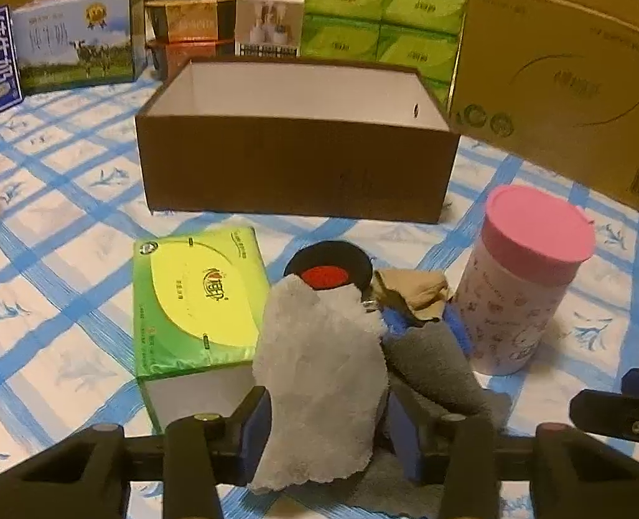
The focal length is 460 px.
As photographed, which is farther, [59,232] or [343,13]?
[343,13]

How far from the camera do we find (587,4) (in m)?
0.504

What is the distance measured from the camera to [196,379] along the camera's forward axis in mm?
266

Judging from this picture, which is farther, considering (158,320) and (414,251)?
(414,251)

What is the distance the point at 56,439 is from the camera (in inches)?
11.32

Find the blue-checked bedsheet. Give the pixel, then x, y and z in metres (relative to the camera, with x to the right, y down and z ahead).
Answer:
(32, 275), at (-0.297, 0.013, 0.416)

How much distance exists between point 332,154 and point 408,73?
269mm

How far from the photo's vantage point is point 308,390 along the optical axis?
0.249 meters

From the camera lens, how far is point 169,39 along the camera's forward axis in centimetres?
82.4

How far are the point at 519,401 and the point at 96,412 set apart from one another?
33.8 cm

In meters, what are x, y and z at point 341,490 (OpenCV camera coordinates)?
(0.014, 0.150, 0.277)

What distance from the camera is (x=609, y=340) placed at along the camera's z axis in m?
0.401

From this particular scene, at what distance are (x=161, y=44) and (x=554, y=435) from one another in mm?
954

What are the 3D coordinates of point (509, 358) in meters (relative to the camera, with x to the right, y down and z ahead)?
(0.156, 0.080, 0.355)

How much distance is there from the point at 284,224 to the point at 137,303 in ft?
0.788

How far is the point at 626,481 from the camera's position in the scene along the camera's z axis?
0.061 meters

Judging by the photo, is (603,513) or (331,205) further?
(331,205)

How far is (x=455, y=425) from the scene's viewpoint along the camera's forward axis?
99 millimetres
